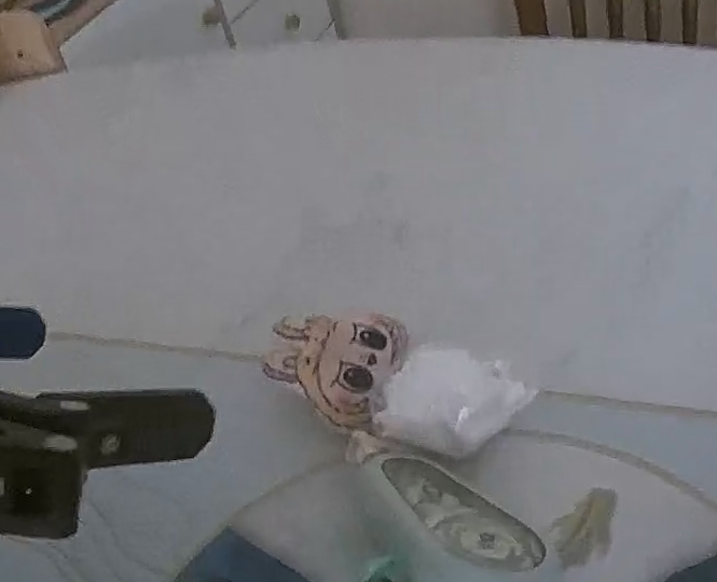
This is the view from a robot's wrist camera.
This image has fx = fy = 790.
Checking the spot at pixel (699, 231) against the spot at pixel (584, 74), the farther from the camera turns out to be the spot at pixel (584, 74).
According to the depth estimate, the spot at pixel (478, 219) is 39.5 cm from the camera.
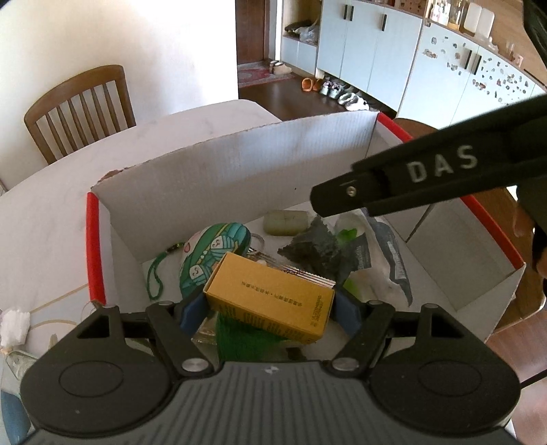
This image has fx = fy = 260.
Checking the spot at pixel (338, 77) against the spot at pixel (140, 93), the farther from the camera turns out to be the spot at pixel (338, 77).
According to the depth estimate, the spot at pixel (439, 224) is 20.5 cm from the camera.
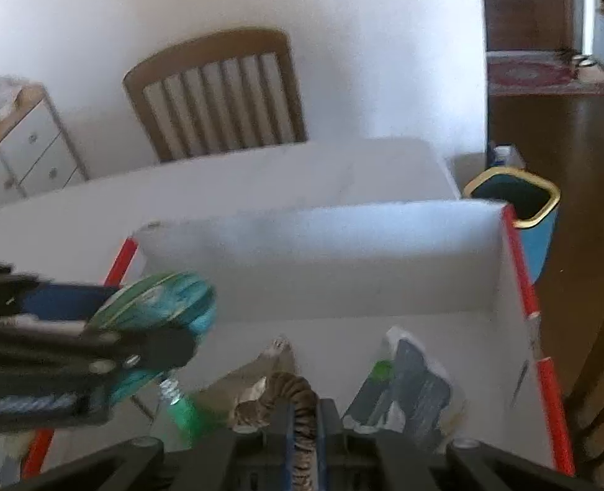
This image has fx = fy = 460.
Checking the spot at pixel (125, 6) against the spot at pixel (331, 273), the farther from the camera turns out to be the spot at pixel (125, 6).
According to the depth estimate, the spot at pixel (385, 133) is 133.8 cm from the camera.
